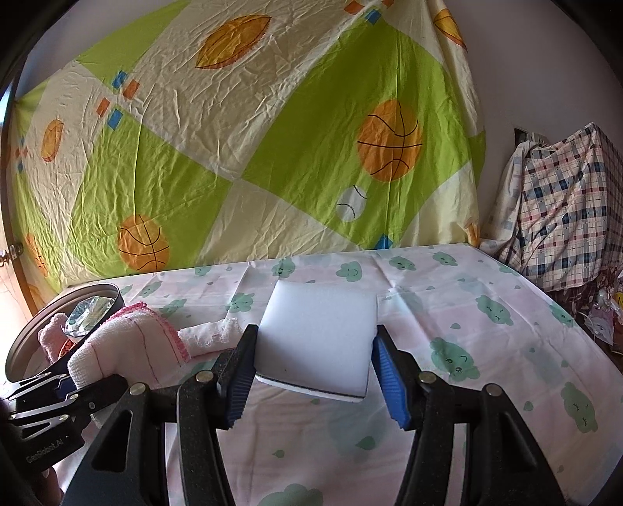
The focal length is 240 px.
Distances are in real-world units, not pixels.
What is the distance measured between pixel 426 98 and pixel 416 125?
0.226 feet

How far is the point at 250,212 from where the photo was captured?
0.44m

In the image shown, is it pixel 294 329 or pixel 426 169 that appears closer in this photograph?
pixel 294 329

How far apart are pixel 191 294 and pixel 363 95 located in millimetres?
479

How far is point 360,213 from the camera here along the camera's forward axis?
45.1cm

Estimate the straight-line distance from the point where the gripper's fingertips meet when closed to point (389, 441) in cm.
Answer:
10.6

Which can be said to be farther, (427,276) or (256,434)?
(427,276)

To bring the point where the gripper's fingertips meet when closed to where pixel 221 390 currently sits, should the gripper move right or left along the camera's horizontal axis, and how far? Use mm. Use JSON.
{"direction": "left", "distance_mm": 33}

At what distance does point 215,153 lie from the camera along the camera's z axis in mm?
369

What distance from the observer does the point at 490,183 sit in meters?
0.42

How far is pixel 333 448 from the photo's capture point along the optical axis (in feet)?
0.45

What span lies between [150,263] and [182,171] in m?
0.23

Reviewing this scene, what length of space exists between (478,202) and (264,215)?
457 millimetres

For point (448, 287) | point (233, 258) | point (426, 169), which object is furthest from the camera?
point (233, 258)

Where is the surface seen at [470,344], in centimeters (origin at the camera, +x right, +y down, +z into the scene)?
(16.8, 8.3, 20.8)

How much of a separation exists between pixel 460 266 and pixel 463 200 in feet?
0.46

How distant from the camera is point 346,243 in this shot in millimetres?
479

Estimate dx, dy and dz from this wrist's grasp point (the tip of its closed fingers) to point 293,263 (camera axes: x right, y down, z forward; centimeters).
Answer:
(-4.1, -4.4, 32.4)

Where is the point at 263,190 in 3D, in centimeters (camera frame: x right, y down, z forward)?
(-9.6, -14.5, 42.7)

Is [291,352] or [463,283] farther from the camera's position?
[463,283]

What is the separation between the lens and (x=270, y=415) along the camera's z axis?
16.9cm

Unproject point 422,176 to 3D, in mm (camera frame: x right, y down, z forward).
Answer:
(215, -182, 417)

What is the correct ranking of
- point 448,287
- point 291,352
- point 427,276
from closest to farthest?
1. point 291,352
2. point 448,287
3. point 427,276

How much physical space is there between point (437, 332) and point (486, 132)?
0.47m

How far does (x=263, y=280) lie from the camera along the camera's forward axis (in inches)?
15.88

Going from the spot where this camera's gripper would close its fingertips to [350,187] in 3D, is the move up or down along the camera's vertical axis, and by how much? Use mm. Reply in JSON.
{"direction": "up", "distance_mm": 188}

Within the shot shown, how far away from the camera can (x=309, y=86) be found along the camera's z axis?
33.1 cm
